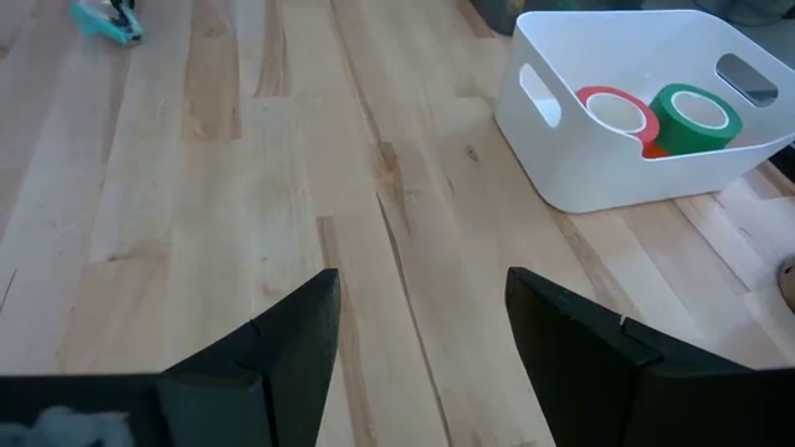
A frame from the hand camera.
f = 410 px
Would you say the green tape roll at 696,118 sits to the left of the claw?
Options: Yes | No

No

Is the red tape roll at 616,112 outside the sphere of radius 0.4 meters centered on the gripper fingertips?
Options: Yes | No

No

